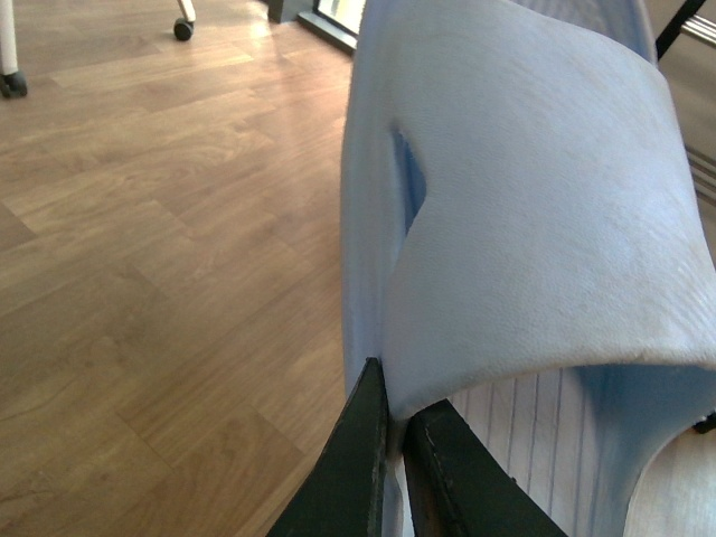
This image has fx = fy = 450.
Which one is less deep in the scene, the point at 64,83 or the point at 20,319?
the point at 20,319
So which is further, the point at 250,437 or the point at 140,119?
the point at 140,119
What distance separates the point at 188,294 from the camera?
722 mm
